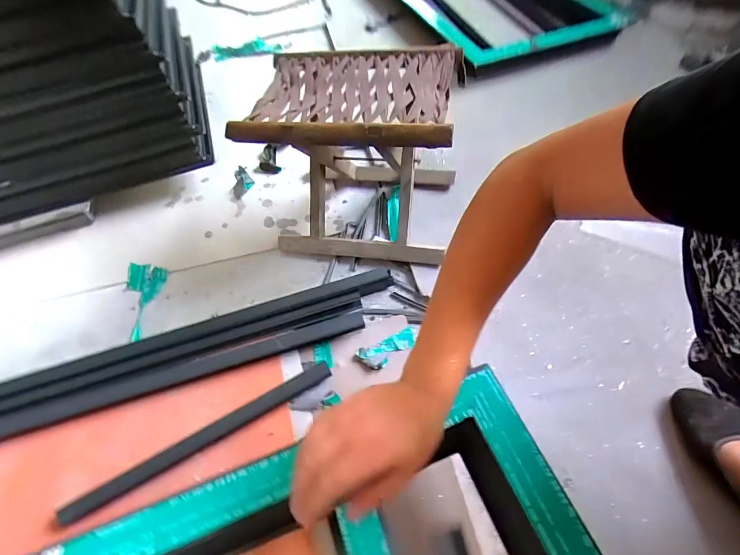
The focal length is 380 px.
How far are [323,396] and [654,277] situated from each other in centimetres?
57.9

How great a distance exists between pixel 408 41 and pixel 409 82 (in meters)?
1.035

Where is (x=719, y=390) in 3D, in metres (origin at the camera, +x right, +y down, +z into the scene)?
(0.296, 0.096, 0.324)

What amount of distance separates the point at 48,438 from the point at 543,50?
1254 mm

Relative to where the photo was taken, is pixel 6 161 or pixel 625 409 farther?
pixel 6 161

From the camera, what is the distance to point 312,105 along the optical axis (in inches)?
22.61

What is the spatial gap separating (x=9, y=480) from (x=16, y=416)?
8.8cm

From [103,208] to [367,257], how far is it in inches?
24.41

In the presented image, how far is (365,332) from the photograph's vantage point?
637 millimetres

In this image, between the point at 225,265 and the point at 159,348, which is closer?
the point at 159,348

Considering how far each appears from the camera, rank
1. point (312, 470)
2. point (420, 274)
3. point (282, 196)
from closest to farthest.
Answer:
point (312, 470) → point (420, 274) → point (282, 196)

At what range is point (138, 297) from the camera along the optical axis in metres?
0.723

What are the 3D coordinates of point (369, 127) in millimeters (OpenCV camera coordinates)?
(-1, -196, 498)

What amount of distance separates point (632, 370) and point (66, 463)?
82.7cm

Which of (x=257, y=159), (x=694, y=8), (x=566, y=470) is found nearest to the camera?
(x=566, y=470)

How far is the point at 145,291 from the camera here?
2.402ft

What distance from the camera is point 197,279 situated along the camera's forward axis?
73.3 centimetres

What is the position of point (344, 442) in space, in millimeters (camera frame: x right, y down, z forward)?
(-20, 130, 302)

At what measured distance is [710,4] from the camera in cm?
111.6

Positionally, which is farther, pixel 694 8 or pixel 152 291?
pixel 694 8

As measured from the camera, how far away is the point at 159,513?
386mm

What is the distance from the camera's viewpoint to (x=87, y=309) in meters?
0.716

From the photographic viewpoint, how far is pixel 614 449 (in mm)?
506
